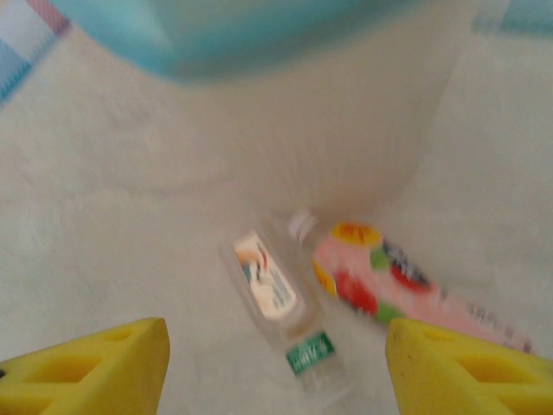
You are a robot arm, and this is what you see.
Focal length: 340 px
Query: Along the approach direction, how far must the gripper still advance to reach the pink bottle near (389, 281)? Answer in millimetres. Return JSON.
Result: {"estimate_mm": 142}
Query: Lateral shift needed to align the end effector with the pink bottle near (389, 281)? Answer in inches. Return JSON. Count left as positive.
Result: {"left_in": -3.5}
